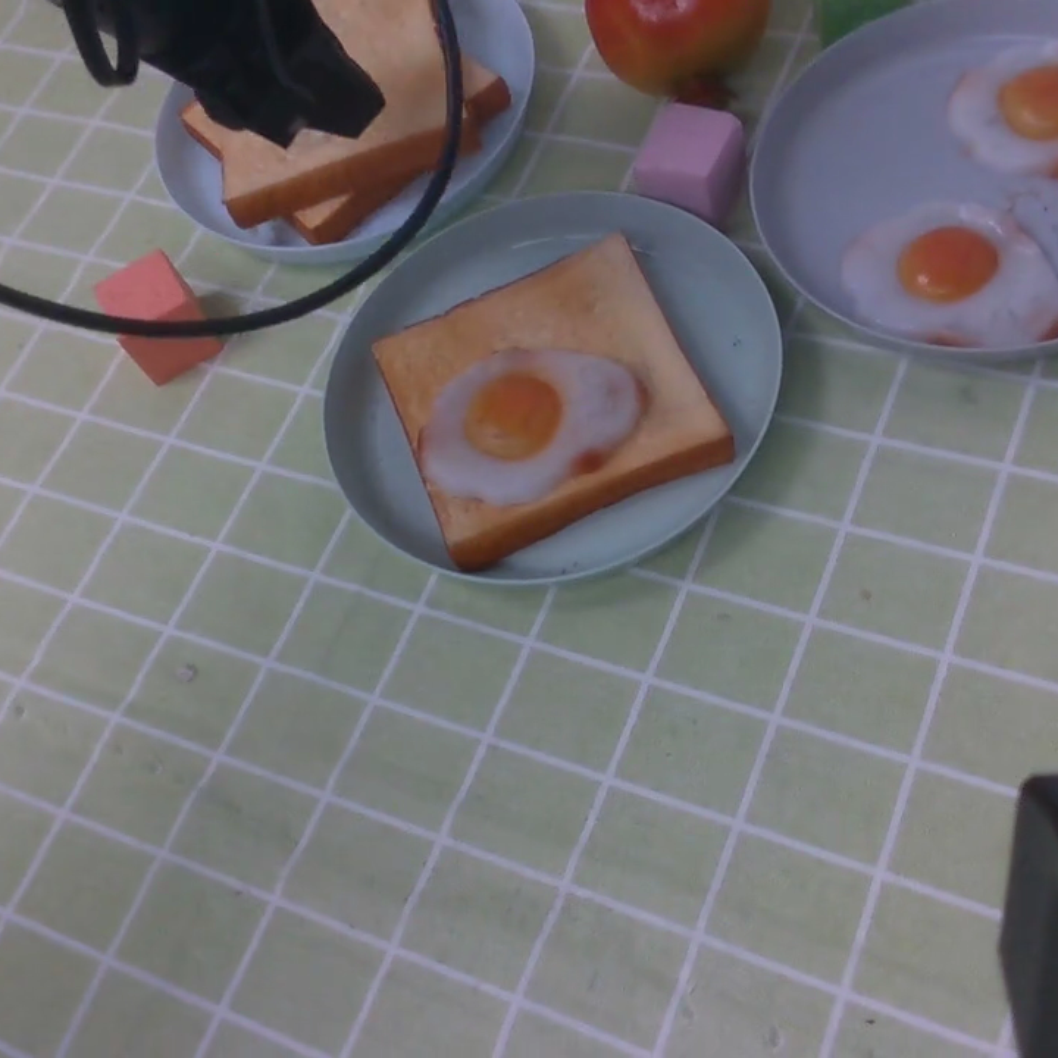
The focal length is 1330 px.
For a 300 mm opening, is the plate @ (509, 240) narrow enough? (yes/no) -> Yes.
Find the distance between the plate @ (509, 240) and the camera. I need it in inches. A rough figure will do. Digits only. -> 23
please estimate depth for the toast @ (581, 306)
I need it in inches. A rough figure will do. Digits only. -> 21
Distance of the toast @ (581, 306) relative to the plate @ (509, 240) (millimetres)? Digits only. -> 61
